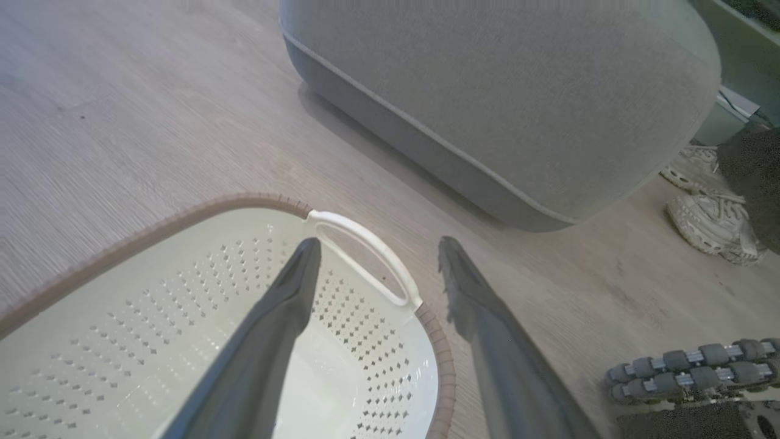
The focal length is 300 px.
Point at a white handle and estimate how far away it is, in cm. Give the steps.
Pixel: (331, 220)
Endpoints: (317, 211), (421, 301)
Apparent size = sqrt((421 - 317)^2 + (301 - 211)^2) = 138 px
True size ≈ 11.2 cm
Distance = focal length * true size / apparent size = 300 * 11.2 / 138 = 24.3 cm
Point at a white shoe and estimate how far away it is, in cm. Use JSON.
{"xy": [708, 215], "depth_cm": 70.5}
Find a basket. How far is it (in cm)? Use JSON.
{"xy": [106, 357], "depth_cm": 22.0}
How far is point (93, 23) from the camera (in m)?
0.528
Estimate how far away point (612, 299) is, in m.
0.539
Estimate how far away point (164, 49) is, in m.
0.544
